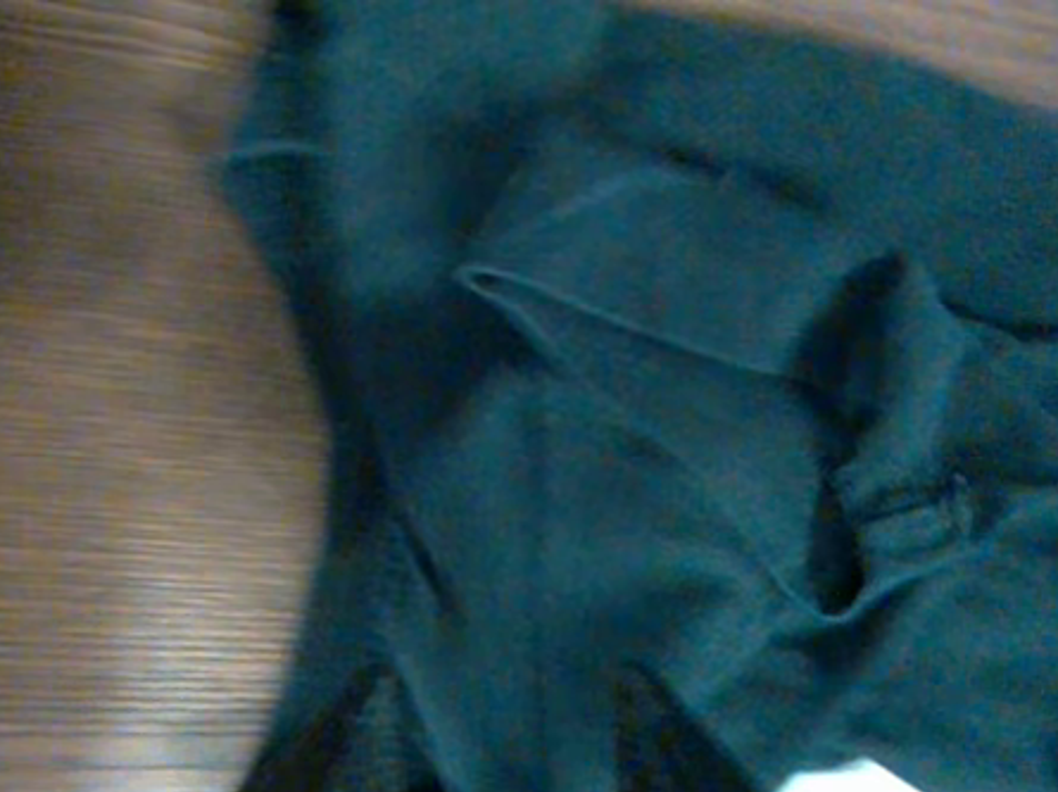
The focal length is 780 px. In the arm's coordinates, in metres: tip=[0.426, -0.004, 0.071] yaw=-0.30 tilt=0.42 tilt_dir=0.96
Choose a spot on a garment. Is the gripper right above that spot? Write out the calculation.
Garment: at (797, 405)
Where the gripper would land: (457, 557)
Gap right in the image ≈ 0.081 m
Gap up in the image ≈ 0.036 m
Image right, in the arm's axes = (cos(yaw), sin(yaw)) = (cos(-0.30), sin(-0.30)) = (0.955, -0.296)
Image up, in the arm's axes = (-sin(yaw), cos(yaw)) = (0.296, 0.955)
Move = gap right · image right + gap up · image up = 0.081 · (0.955, -0.296) + 0.036 · (0.296, 0.955) = (0.088, 0.010) m
Target = tip + move = (0.426, -0.004) + (0.088, 0.010) = (0.514, 0.006) m
Distance to move = √(0.088² + 0.010²) = 0.089 m
Lined up (within 0.02 m)? 0.089 ≥ 0.02, so no
